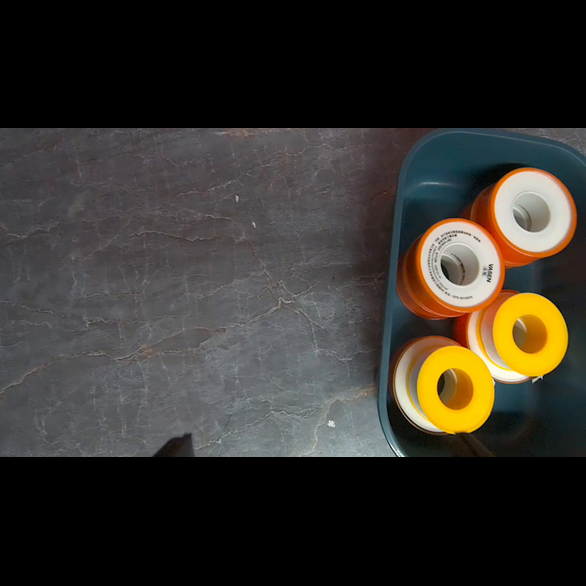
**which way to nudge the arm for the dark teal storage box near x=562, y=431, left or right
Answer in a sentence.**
To reach the dark teal storage box near x=562, y=431, the hand has to go right.

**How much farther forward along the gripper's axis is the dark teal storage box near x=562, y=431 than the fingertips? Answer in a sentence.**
Along the tool axis, the dark teal storage box near x=562, y=431 sits beyond the tool tip by 103 millimeters.

